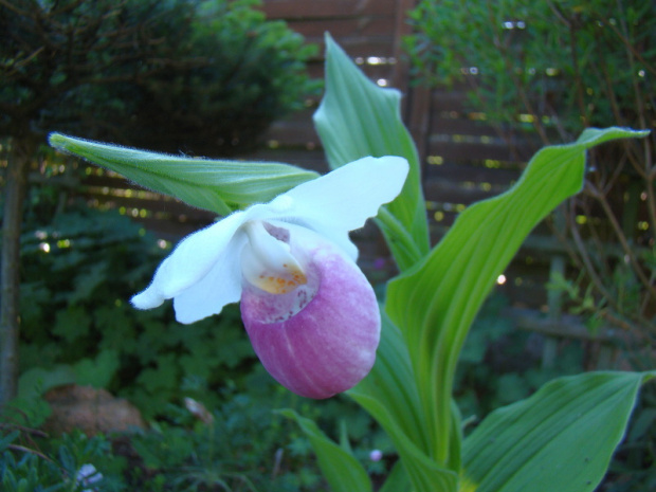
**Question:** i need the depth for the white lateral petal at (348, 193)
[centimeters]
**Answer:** 20.9 centimeters

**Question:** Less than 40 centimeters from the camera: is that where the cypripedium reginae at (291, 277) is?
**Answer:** Yes

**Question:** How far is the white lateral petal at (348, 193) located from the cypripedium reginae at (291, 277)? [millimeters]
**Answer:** 31 millimeters

